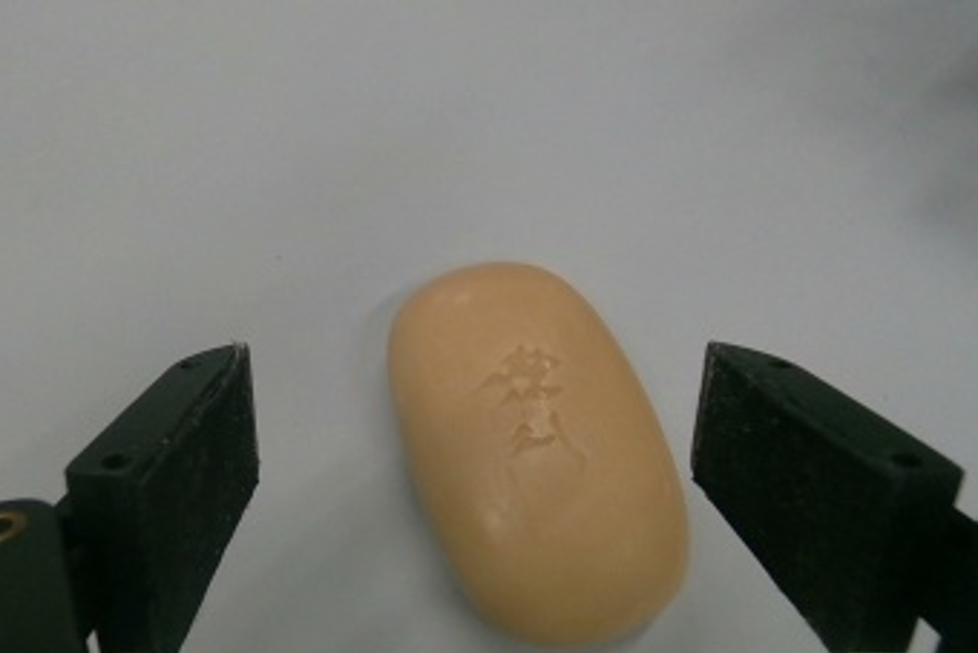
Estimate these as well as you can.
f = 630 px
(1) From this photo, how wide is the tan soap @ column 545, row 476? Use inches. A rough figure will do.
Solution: The tan soap @ column 545, row 476 has a width of 2 inches.
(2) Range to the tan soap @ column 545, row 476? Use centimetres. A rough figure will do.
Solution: In camera coordinates, the tan soap @ column 545, row 476 has a depth of 13 centimetres.
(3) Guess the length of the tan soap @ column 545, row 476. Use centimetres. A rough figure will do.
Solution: The estimate for the length of the tan soap @ column 545, row 476 is 9 centimetres.
